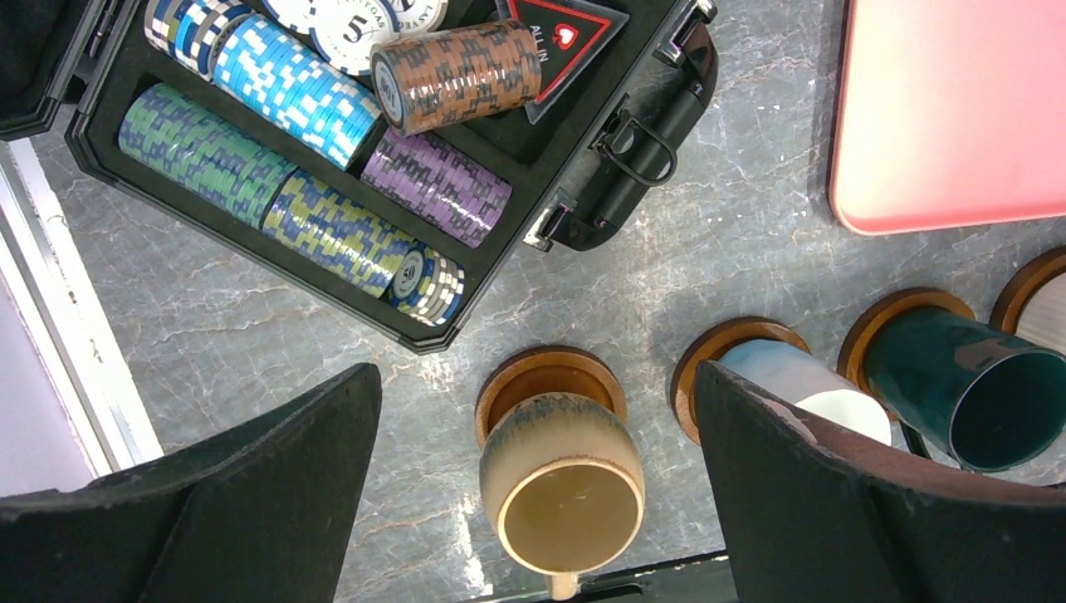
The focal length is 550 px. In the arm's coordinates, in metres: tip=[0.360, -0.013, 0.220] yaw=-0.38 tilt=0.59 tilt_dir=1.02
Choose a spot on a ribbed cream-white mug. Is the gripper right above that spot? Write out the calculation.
Ribbed cream-white mug: at (561, 459)
Spot straight below the gripper: (503, 251)
Gap right in the image ≈ 0.027 m
Gap up in the image ≈ -0.108 m
Image right, in the arm's axes = (cos(yaw), sin(yaw)) = (cos(-0.38), sin(-0.38)) = (0.929, -0.371)
Image up, in the arm's axes = (-sin(yaw), cos(yaw)) = (0.371, 0.929)
Move = gap right × image right + gap up × image up = 0.027 × (0.929, -0.371) + (-0.108) × (0.371, 0.929) = (-0.015, -0.110) m
Target = tip + move = (0.360, -0.013) + (-0.015, -0.110) = (0.345, -0.123) m
Length of the move = √((-0.015)² + (-0.110)²) = 0.111 m
Lined up (within 0.02 m)? 0.111 ≥ 0.02, so no
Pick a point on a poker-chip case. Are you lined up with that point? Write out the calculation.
Poker-chip case: at (101, 63)
Spot straight below the gripper: (503, 251)
Gap right in the image ≈ -0.181 m
Gap up in the image ≈ 0.094 m
Image right, in the arm's axes = (cos(yaw), sin(yaw)) = (cos(-0.38), sin(-0.38)) = (0.929, -0.371)
Image up, in the arm's axes = (-sin(yaw), cos(yaw)) = (0.371, 0.929)
Move = gap right × image right + gap up × image up = -0.181 × (0.929, -0.371) + 0.094 × (0.371, 0.929) = (-0.133, 0.154) m
Target = tip + move = (0.360, -0.013) + (-0.133, 0.154) = (0.227, 0.141) m
Length of the move = √((-0.133)² + 0.154²) = 0.203 m
Lined up (within 0.02 m)? 0.203 ≥ 0.02, so no
